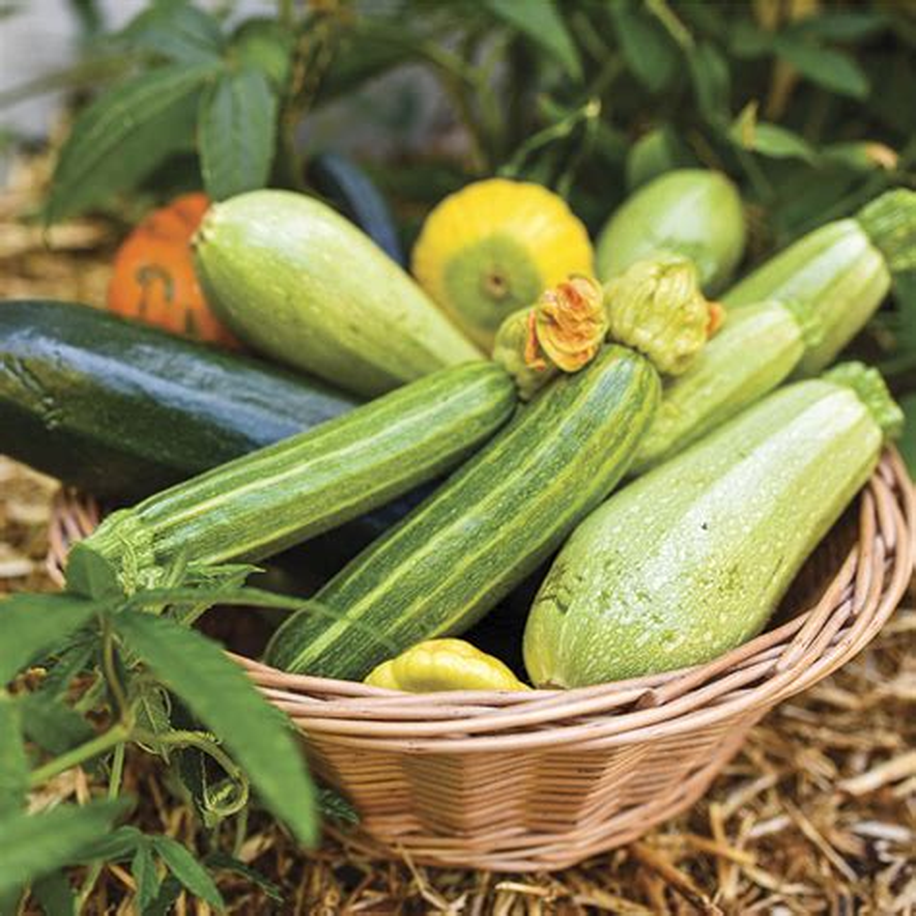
(1) the long green squash at 507,493, width
Use cm. Format: JSON
Solution: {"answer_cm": 5.0}
(2) Which one is closer up, the striped zucchini at 310,478 or the green leaf at 229,714? Format: JSON
Solution: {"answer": "green leaf"}
(3) Jaw opening for the striped zucchini at 310,478 in cm? Format: JSON
Solution: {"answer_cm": 4.0}
(4) Before I do anything, I need to know how wide the small yellow squash at 497,252 is. Use cm. Format: JSON
Solution: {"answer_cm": 8.2}
(5) Please give distance of the small yellow squash at 497,252 from the striped zucchini at 310,478. Use cm. Format: JSON
Solution: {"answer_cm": 18.3}
(6) What is the longest dimension of the long green squash at 507,493 in cm? Format: JSON
Solution: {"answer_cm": 22.2}
(7) Looking at this photo, what's the depth of the long green squash at 507,493 in cm? Format: JSON
Solution: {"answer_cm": 73.0}
